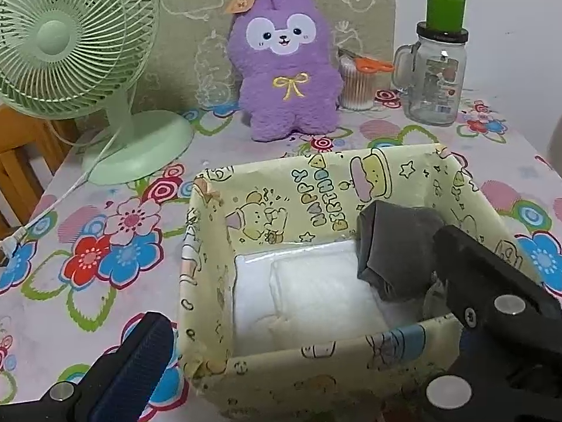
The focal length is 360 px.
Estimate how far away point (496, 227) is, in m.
0.206
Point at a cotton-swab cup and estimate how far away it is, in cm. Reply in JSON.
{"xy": [360, 83], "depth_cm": 49.4}
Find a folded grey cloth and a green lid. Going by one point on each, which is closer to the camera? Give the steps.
Folded grey cloth: at (398, 251), depth ~ 24.9 cm
Green lid: at (445, 13), depth ~ 38.8 cm
Compare the depths: 24.9 < 38.8
Answer: folded grey cloth
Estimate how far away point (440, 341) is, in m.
0.158
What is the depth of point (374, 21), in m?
0.506
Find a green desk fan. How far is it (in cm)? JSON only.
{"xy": [71, 39], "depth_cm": 25.1}
